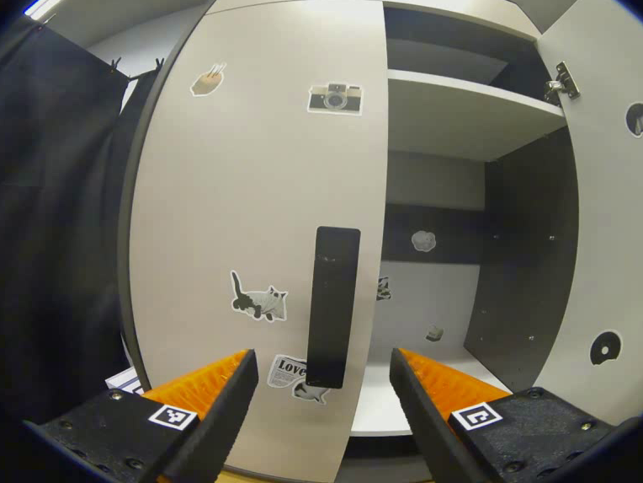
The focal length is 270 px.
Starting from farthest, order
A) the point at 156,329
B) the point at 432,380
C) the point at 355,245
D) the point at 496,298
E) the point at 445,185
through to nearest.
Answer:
1. the point at 445,185
2. the point at 496,298
3. the point at 156,329
4. the point at 355,245
5. the point at 432,380

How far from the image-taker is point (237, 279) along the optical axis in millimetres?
225

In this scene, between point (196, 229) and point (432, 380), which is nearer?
point (432, 380)

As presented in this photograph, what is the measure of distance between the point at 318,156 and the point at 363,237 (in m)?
0.085

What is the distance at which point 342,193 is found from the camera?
214mm

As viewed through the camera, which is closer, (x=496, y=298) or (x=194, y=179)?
(x=194, y=179)

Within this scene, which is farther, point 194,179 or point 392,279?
point 392,279

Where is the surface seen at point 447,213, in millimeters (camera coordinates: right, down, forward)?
(260, -62, 510)

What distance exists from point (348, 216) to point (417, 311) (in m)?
0.410

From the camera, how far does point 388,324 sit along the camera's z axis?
0.535 metres

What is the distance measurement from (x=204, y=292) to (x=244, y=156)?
14.5 cm

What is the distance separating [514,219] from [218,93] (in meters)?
0.467

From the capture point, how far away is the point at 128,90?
2.426 feet

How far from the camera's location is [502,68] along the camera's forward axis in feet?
0.950

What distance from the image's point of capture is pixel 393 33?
0.257 m

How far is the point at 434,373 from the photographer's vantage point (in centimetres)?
11.2

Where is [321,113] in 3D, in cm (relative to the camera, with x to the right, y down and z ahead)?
(0.0, -12.8, 21.2)

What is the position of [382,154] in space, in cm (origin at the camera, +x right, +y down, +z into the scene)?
(5.1, -8.2, 20.9)

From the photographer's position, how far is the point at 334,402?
0.226m

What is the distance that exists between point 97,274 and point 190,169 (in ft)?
2.920

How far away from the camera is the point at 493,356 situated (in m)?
0.358

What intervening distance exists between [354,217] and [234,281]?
12.2 cm

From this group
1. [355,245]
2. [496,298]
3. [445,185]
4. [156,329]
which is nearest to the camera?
[355,245]
